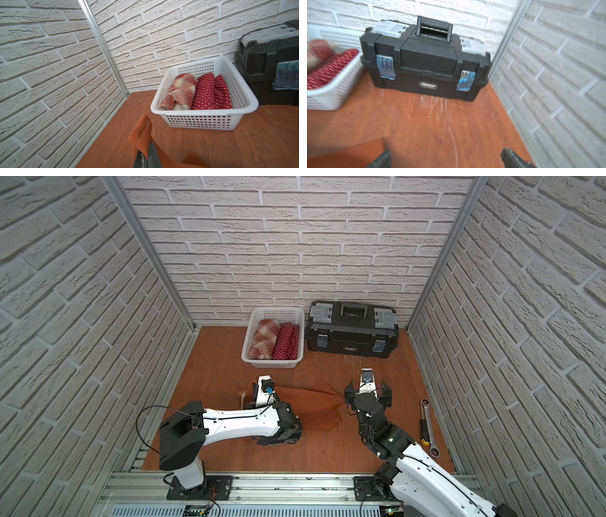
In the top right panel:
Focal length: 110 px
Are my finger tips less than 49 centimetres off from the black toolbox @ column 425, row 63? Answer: Yes.
